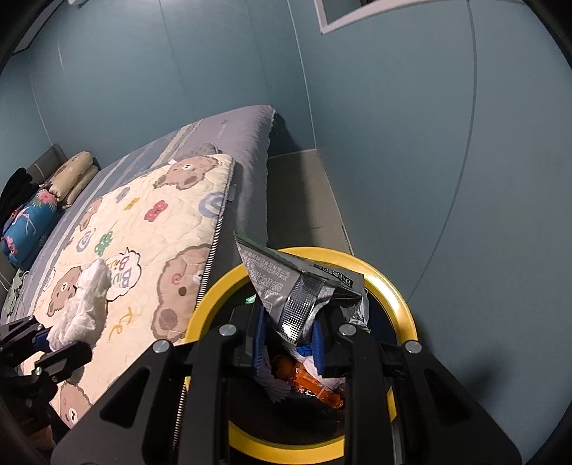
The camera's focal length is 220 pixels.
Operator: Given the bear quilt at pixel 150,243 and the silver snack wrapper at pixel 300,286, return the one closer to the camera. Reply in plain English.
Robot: The silver snack wrapper, I think.
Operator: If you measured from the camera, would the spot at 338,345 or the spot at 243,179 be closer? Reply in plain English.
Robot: The spot at 338,345 is the nearer one.
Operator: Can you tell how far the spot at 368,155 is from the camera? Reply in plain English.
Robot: Approximately 502 millimeters.
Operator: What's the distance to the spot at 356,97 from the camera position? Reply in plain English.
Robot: 462 millimeters.
